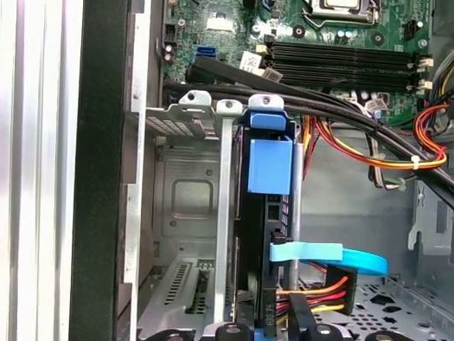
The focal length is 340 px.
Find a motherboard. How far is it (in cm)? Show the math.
Pixel: (308, 23)
Edge pixels: (165, 34), (428, 41)
Span in pixels = sqrt((428 - 165)**2 + (41 - 34)**2) = 263 px
True span ~ 24.1 cm
Depth = focal length * true span / span in pixels = 340 * 24.1 / 263 = 31.2 cm
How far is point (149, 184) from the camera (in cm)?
28.6
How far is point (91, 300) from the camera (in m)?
0.14
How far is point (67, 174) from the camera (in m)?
0.31
